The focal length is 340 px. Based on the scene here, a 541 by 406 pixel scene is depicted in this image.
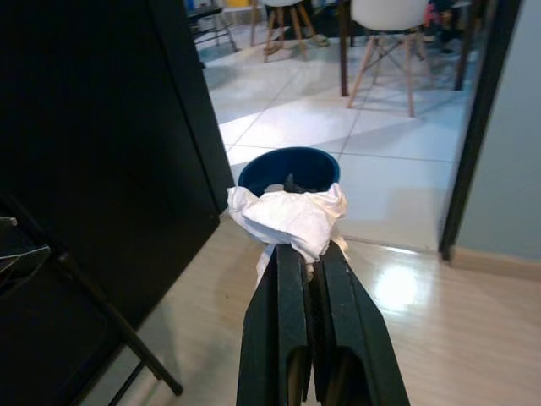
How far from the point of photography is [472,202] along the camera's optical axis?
2.619ft

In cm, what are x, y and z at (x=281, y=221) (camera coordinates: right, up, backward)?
(0.3, -0.6, -9.6)

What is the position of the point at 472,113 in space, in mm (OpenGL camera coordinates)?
(403, 171, -682)

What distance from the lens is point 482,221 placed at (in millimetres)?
817

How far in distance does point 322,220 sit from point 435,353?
861 millimetres

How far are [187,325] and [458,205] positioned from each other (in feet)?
2.541

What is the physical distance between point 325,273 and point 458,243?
3.092 feet

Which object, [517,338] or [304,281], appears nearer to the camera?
[304,281]

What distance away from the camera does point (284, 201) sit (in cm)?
10.4

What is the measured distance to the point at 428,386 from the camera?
2.435 ft

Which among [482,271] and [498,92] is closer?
[498,92]

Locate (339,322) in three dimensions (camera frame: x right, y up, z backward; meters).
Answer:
(0.014, -0.025, -0.069)

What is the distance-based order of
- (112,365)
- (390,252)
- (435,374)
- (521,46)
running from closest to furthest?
(521,46)
(435,374)
(112,365)
(390,252)

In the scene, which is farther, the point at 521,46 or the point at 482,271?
the point at 482,271

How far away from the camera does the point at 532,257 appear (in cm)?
82.7

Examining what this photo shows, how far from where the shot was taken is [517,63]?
22.92 inches

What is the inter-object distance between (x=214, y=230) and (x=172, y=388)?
54.9cm

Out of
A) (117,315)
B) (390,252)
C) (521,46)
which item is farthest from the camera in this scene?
(390,252)

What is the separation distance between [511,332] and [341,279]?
94.7cm

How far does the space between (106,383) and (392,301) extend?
761 millimetres

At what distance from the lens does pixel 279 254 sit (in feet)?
0.282

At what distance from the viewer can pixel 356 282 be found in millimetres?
80

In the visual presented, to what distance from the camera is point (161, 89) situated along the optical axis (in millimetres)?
923
